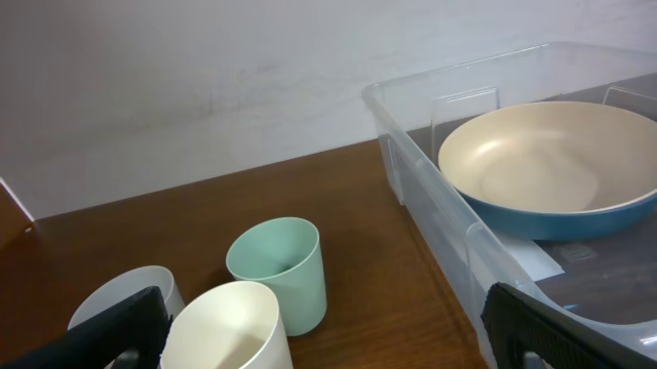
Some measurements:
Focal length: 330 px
Input: Gripper needs to face the outer cup at (227, 333). What's the shift across and up/down? Round it.
Output: left by 8 cm, down by 14 cm
Input: How much left-right adjustment before the fingers are lined up with the green cup at (274, 252)? Round it.
Output: left by 5 cm
Input: Work out how far left or right the outer bowl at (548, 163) is from the claw. Round it.
Output: right by 26 cm
Input: How far forward is the outer cup at (227, 333), measured from the fingertips along where the gripper points? Round it.
Output: 11 cm
Input: If the end effector travels 50 cm straight along where it's pointed, does it stop short of the outer bowl? (yes/no)
Output: no
Input: In the direction the gripper is pointing, how far off is the green cup at (274, 252)? Round it.
Output: 19 cm
